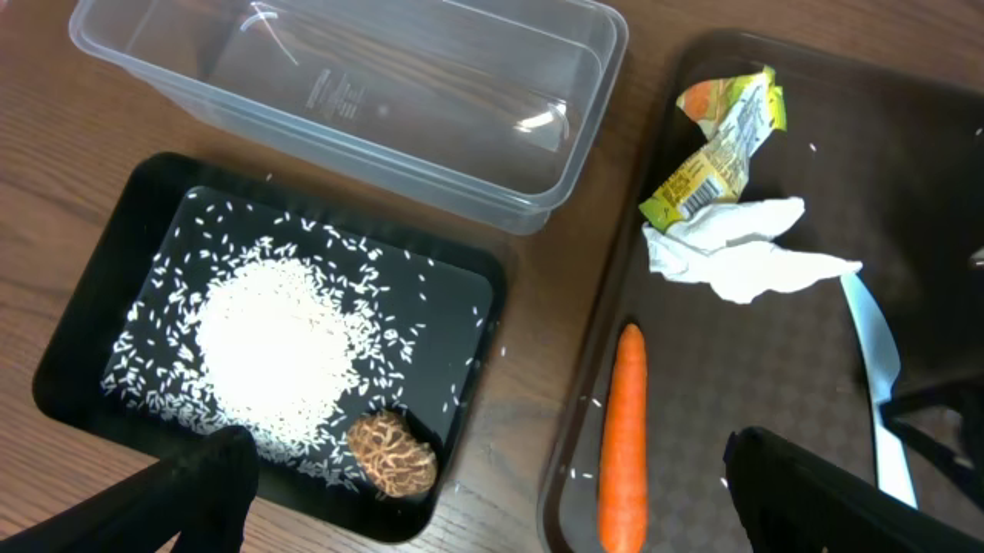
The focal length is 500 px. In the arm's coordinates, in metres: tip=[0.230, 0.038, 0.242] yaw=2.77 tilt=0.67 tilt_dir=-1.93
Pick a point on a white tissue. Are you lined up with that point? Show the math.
White tissue: at (715, 248)
Going straight down, the gripper lands at: (498, 404)
Gap right in the picture ≈ 0.143 m
Gap up in the picture ≈ 0.102 m
Picture right, in the arm's axes = (cos(yaw), sin(yaw)) = (cos(2.77), sin(2.77)) = (-0.932, 0.363)
Picture up, in the arm's axes = (-sin(yaw), cos(yaw)) = (-0.363, -0.932)
Move = gap right × picture right + gap up × picture up = 0.143 × (-0.932, 0.363) + 0.102 × (-0.363, -0.932) = (-0.170, -0.043) m
Goal = tip + move = (0.230, 0.038) + (-0.170, -0.043) = (0.060, -0.005) m
Distance to move = √((-0.170)² + (-0.043)²) = 0.175 m
Lined up (within 0.02 m)? 0.175 ≥ 0.02, so no
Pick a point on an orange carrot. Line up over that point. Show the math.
Orange carrot: at (623, 498)
Going straight down, the gripper lands at: (498, 404)
Gap right in the picture ≈ 0.077 m
Gap up in the picture ≈ -0.054 m
Picture right, in the arm's axes = (cos(yaw), sin(yaw)) = (cos(2.77), sin(2.77)) = (-0.932, 0.363)
Picture up, in the arm's axes = (-sin(yaw), cos(yaw)) = (-0.363, -0.932)
Move = gap right × picture right + gap up × picture up = 0.077 × (-0.932, 0.363) + (-0.054) × (-0.363, -0.932) = (-0.052, 0.078) m
Goal = tip + move = (0.230, 0.038) + (-0.052, 0.078) = (0.178, 0.116) m
Distance to move = √((-0.052)² + 0.078²) = 0.094 m
Lined up before moving (within 0.02 m)? 0.094 ≥ 0.02, so no
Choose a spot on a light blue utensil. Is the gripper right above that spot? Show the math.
Light blue utensil: at (880, 352)
Going straight down, the gripper lands at: (498, 404)
Gap right in the picture ≈ 0.262 m
Gap up in the picture ≈ 0.036 m
Picture right, in the arm's axes = (cos(yaw), sin(yaw)) = (cos(2.77), sin(2.77)) = (-0.932, 0.363)
Picture up, in the arm's axes = (-sin(yaw), cos(yaw)) = (-0.363, -0.932)
Move = gap right × picture right + gap up × picture up = 0.262 × (-0.932, 0.363) + 0.036 × (-0.363, -0.932) = (-0.257, 0.062) m
Goal = tip + move = (0.230, 0.038) + (-0.257, 0.062) = (-0.027, 0.100) m
Distance to move = √((-0.257)² + 0.062²) = 0.264 m
Lined up (within 0.02 m)? 0.264 ≥ 0.02, so no
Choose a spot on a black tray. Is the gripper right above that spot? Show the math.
Black tray: at (73, 401)
Going straight down, the gripper lands at: (498, 404)
Gap right in the picture ≈ -0.292 m
Gap up in the picture ≈ -0.001 m
Picture right, in the arm's axes = (cos(yaw), sin(yaw)) = (cos(2.77), sin(2.77)) = (-0.932, 0.363)
Picture up, in the arm's axes = (-sin(yaw), cos(yaw)) = (-0.363, -0.932)
Move = gap right × picture right + gap up × picture up = -0.292 × (-0.932, 0.363) + (-0.001) × (-0.363, -0.932) = (0.273, -0.105) m
Goal = tip + move = (0.230, 0.038) + (0.273, -0.105) = (0.503, -0.067) m
Distance to move = √(0.273² + (-0.105)²) = 0.292 m
Lined up (within 0.02 m)? 0.292 ≥ 0.02, so no
